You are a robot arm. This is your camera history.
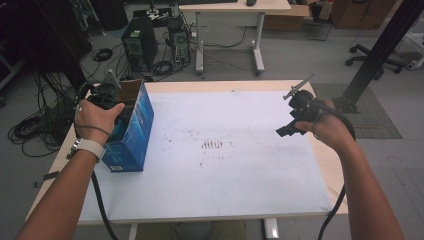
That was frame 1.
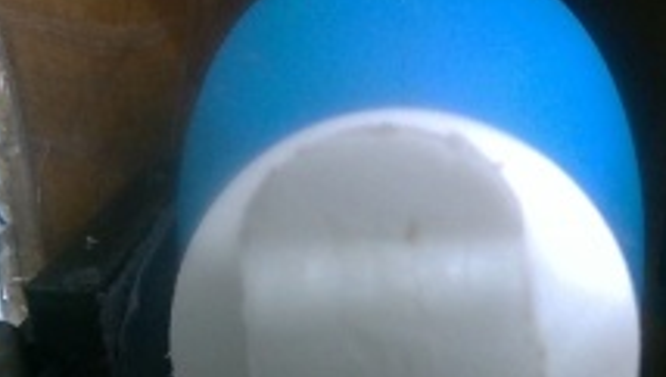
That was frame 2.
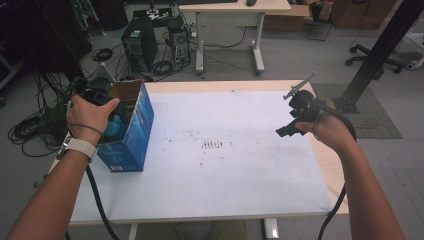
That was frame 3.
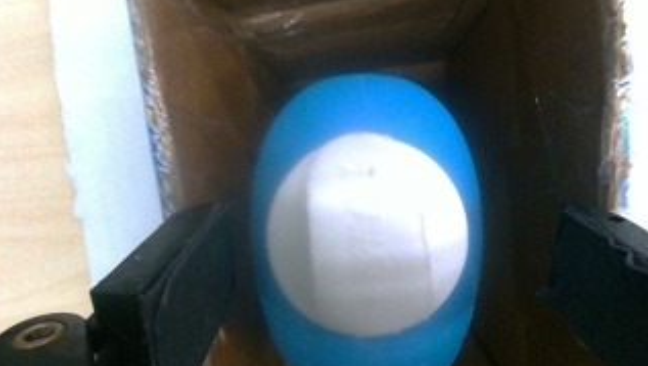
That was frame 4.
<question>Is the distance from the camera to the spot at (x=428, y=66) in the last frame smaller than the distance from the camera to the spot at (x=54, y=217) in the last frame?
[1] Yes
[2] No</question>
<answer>1</answer>
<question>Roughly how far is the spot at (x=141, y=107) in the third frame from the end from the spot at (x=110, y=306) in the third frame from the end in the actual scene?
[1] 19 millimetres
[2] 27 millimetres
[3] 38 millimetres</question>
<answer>3</answer>
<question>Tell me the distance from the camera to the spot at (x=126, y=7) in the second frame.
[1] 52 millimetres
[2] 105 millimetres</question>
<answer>2</answer>
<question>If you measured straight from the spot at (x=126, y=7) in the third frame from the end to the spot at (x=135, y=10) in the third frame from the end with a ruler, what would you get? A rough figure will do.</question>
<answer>3 millimetres</answer>
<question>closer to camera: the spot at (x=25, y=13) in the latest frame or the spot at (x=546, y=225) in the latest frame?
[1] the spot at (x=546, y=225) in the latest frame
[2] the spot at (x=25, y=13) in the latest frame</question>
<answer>1</answer>
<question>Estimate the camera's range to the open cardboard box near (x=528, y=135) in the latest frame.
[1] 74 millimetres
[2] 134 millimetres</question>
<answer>2</answer>
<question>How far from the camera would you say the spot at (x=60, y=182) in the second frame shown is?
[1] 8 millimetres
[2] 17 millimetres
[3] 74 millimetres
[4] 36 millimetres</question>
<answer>3</answer>
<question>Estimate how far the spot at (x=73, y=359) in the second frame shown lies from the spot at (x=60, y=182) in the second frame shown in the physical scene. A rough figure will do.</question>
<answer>19 millimetres</answer>
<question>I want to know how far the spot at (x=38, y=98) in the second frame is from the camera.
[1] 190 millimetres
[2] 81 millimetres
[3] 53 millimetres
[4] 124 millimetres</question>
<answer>2</answer>
